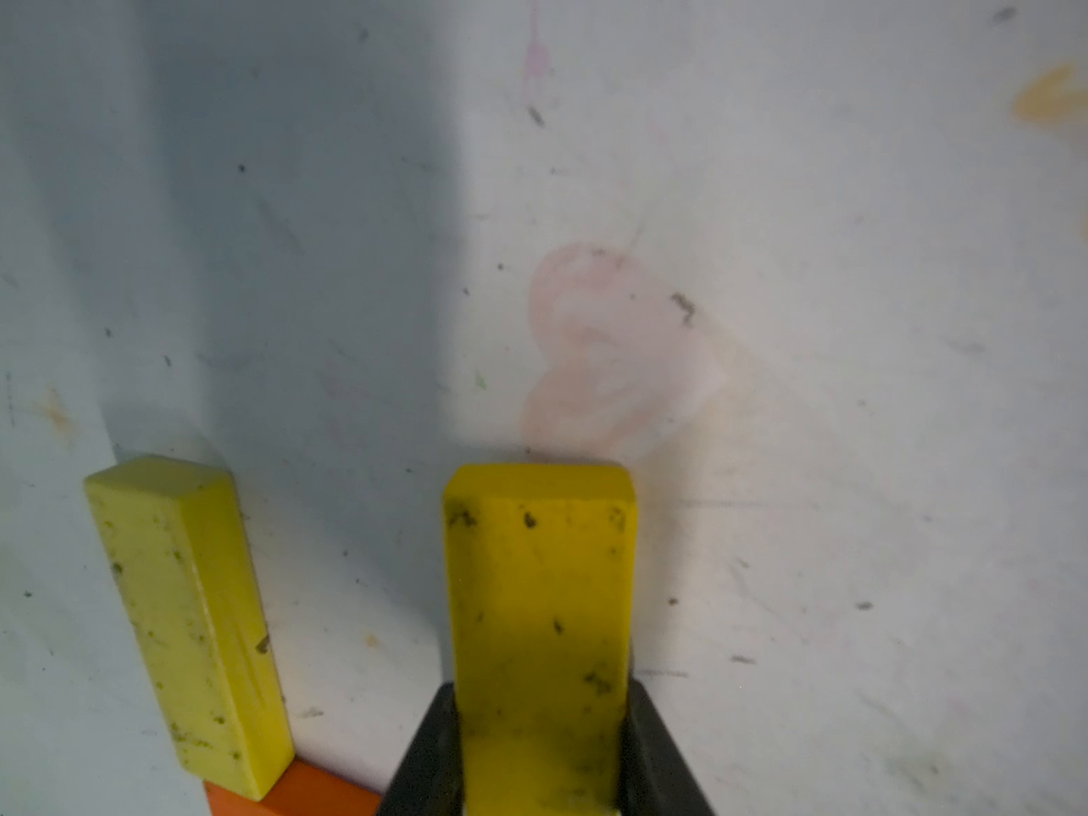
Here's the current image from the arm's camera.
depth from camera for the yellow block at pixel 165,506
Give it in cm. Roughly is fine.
10 cm
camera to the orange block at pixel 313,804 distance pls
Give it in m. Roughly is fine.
0.13 m
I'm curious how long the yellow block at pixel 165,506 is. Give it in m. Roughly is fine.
0.09 m
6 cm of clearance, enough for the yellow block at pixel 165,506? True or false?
True
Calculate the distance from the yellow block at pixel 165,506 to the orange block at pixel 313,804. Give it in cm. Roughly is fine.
9 cm
